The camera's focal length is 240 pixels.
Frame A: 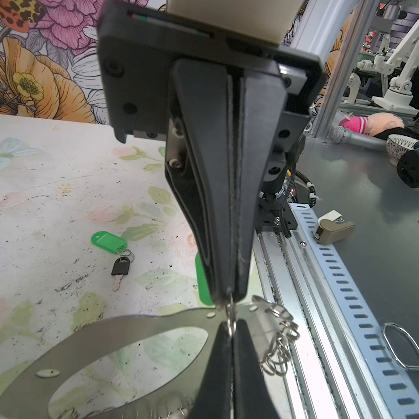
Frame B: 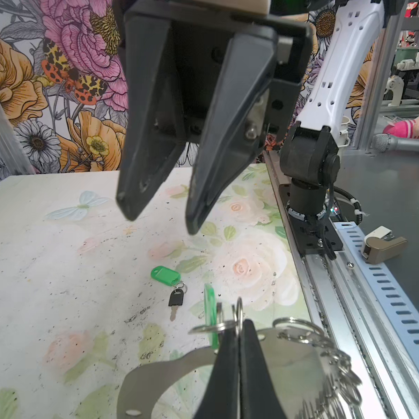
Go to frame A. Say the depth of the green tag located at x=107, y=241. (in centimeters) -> ~30.6 cm.
